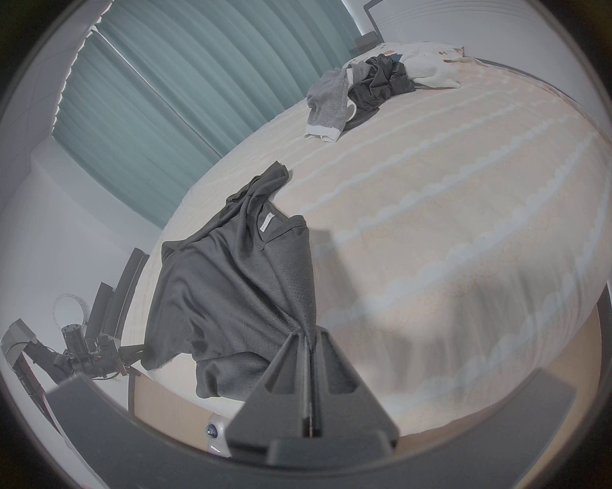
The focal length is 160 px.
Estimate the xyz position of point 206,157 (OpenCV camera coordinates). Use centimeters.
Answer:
(-103.9, -91.5, 145.5)

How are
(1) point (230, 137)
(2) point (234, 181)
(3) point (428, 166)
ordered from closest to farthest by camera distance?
(3) point (428, 166) → (2) point (234, 181) → (1) point (230, 137)

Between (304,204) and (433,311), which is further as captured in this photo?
(304,204)

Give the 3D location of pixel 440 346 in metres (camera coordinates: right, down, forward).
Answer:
(0.092, 0.069, 0.081)

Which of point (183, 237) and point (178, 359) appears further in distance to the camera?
point (183, 237)

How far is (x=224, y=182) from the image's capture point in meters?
0.585

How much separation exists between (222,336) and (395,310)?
18.3 centimetres

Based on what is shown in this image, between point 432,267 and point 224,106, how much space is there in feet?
5.874

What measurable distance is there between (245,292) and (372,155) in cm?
25.6

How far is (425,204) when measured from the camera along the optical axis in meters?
0.138

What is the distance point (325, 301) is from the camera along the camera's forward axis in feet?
0.477

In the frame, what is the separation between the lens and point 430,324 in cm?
9.2

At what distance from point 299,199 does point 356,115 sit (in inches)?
9.65

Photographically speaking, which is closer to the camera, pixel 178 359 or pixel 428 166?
pixel 428 166

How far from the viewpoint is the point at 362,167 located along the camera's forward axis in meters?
0.216

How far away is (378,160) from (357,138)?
9.8 cm

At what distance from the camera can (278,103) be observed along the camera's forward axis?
3.820 feet

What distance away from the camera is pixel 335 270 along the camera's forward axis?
156mm

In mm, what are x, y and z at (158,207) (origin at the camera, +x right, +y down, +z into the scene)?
(-2045, -520, 1797)

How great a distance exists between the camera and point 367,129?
270 mm

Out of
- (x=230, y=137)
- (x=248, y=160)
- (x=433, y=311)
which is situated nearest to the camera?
(x=433, y=311)

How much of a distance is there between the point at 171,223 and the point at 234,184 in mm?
814

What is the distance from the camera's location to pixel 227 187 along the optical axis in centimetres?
51.6
